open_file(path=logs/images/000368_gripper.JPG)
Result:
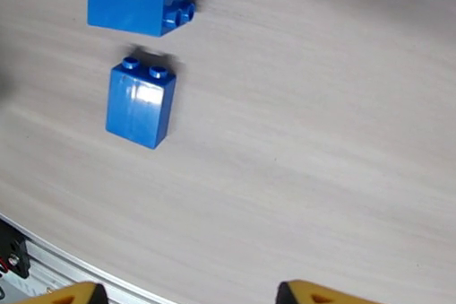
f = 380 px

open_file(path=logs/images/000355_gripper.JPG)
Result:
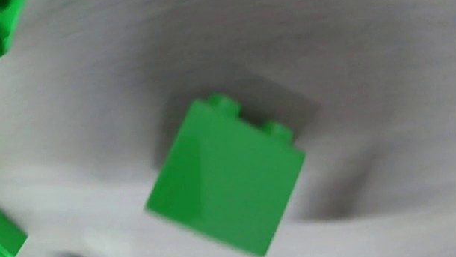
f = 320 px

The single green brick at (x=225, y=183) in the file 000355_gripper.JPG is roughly 3.1 cm across.
